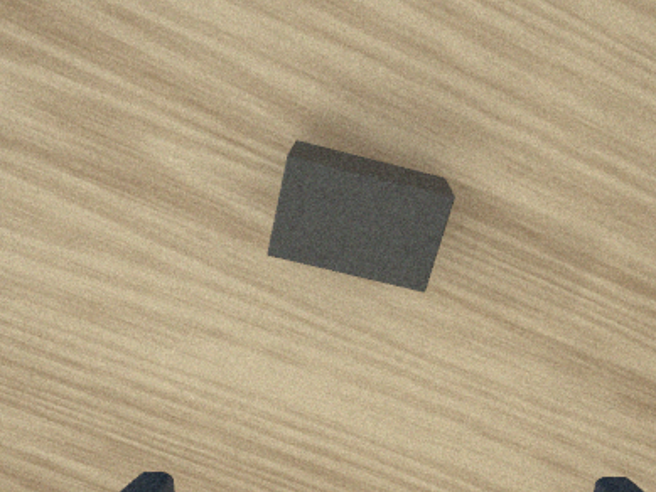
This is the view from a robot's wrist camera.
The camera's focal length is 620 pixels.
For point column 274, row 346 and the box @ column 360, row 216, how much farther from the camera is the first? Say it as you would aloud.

Seven centimetres

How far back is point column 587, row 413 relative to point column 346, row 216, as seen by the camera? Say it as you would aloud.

Seven centimetres

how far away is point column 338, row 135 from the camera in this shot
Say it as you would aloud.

Thirty-one centimetres

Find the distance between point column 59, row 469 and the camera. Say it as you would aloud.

Thirty-nine centimetres

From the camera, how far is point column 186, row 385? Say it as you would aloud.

Thirty-seven centimetres

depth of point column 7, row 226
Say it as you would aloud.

Thirty-four centimetres

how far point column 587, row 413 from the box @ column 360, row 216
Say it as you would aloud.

Nineteen centimetres

